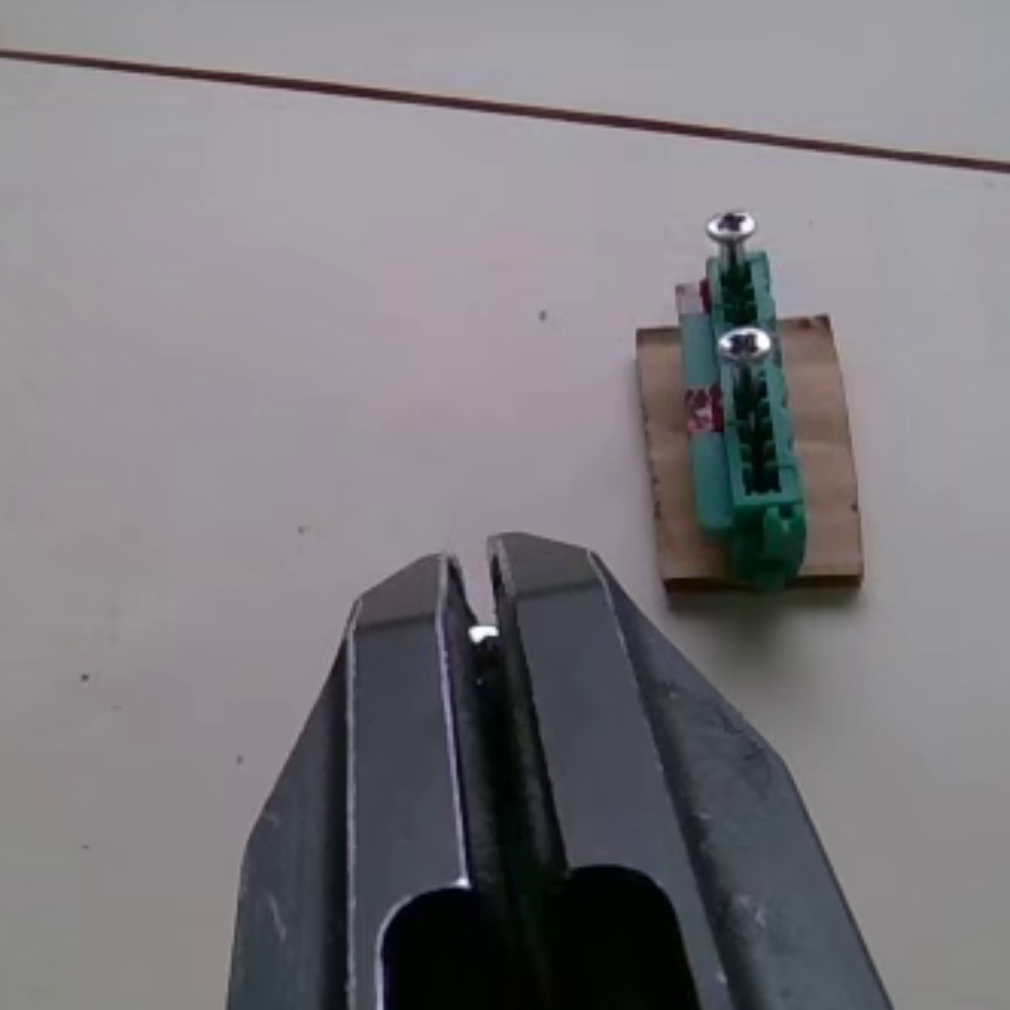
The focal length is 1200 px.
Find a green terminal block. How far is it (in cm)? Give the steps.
Pixel: (746, 470)
Opposite edges: (690, 410), (786, 395)
Size in the image = sqrt((786 - 690)^2 + (410 - 395)^2) = 97 px
Real size: about 1.3 cm
Distance = focal length * real size / size in the image = 1200 * 1.3 / 97 = 16.1 cm
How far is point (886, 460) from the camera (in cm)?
16.1
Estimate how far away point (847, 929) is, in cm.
5.9
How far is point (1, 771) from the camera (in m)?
0.167
